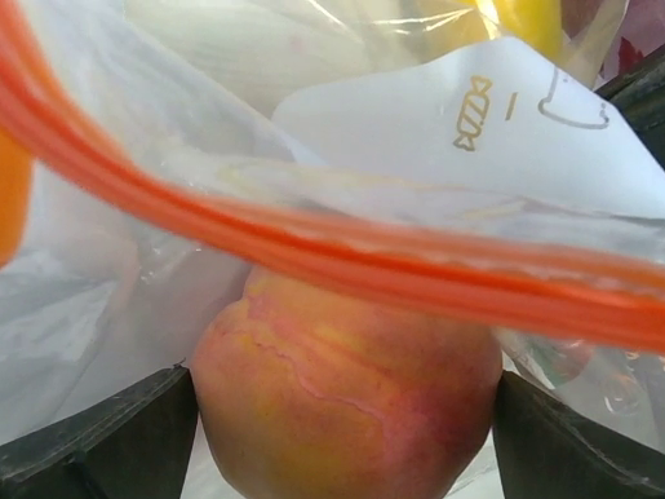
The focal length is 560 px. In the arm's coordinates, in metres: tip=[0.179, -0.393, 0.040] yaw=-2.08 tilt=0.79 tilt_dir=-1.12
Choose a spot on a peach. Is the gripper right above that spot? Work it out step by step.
Peach: at (346, 427)
Where the gripper would land: (341, 378)
Offset right in the picture ≈ -0.016 m
Offset up in the picture ≈ 0.004 m
Picture right, in the arm's axes = (cos(yaw), sin(yaw)) = (cos(-2.08), sin(-2.08)) = (-0.487, -0.873)
Picture up, in the arm's axes = (-sin(yaw), cos(yaw)) = (0.873, -0.487)
Move = offset right × picture right + offset up × picture up = -0.016 × (-0.487, -0.873) + 0.004 × (0.873, -0.487) = (0.011, 0.012) m
Target = tip + move = (0.179, -0.393) + (0.011, 0.012) = (0.190, -0.381) m
Distance to move = √(0.011² + 0.012²) = 0.016 m
Lined up (within 0.02 m)? 0.016 < 0.02, so yes
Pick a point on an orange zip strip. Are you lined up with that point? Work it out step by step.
Orange zip strip: at (424, 265)
Where the gripper would land: (341, 378)
Offset right in the picture ≈ 0.006 m
Offset up in the picture ≈ 0.034 m
Picture right, in the arm's axes = (cos(yaw), sin(yaw)) = (cos(-2.08), sin(-2.08)) = (-0.487, -0.873)
Picture up, in the arm's axes = (-sin(yaw), cos(yaw)) = (0.873, -0.487)
Move = offset right × picture right + offset up × picture up = 0.006 × (-0.487, -0.873) + 0.034 × (0.873, -0.487) = (0.027, -0.022) m
Target = tip + move = (0.179, -0.393) + (0.027, -0.022) = (0.206, -0.415) m
Distance to move = √(0.027² + (-0.022)²) = 0.035 m
Lined up (within 0.02 m)? 0.035 ≥ 0.02, so no
